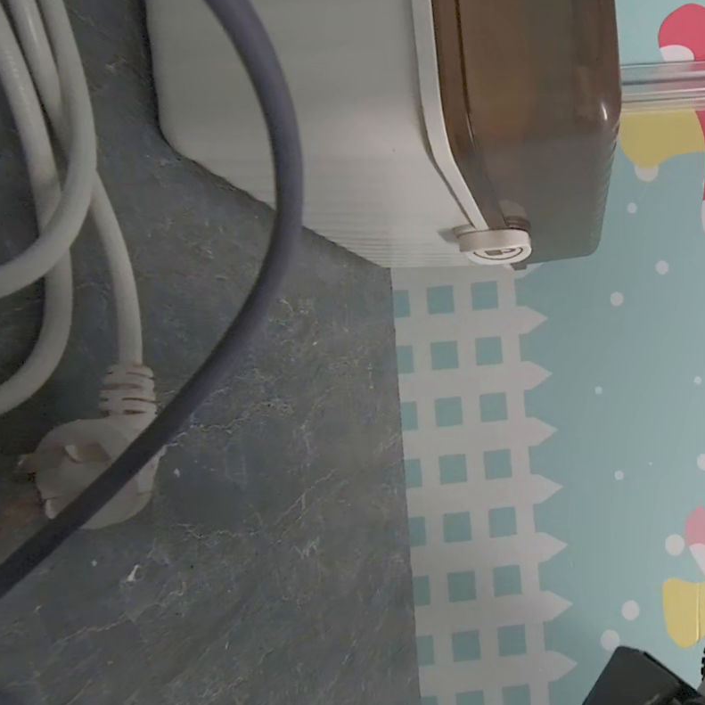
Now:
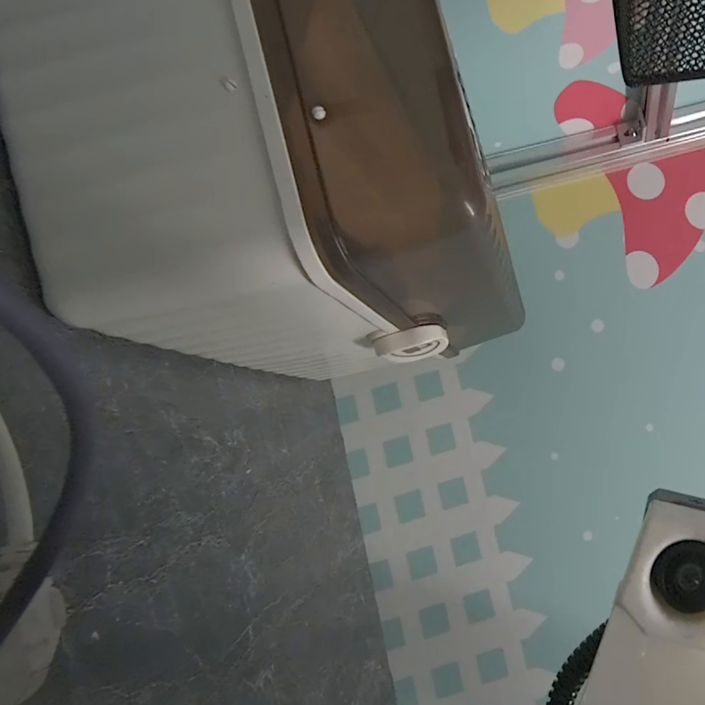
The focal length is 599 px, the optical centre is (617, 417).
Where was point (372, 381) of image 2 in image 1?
[429, 280]
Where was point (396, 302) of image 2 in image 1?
[495, 198]
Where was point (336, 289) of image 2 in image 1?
[451, 169]
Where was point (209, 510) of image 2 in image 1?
[278, 373]
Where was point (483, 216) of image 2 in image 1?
[614, 123]
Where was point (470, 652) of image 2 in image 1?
[487, 564]
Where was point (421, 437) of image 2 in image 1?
[469, 345]
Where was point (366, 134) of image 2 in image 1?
[513, 8]
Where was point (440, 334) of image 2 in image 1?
[525, 242]
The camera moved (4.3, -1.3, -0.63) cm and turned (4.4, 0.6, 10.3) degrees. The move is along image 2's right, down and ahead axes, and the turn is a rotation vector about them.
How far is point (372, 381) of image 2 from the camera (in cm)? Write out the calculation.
Same point in image 1: (429, 280)
Lens distortion: small, but non-square pixels can throw off triangulation
Depth by eye ≈ 68.5 cm
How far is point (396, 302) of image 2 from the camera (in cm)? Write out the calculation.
Same point in image 1: (495, 198)
Lens distortion: small, but non-square pixels can throw off triangulation
Depth by eye ≈ 36.9 cm
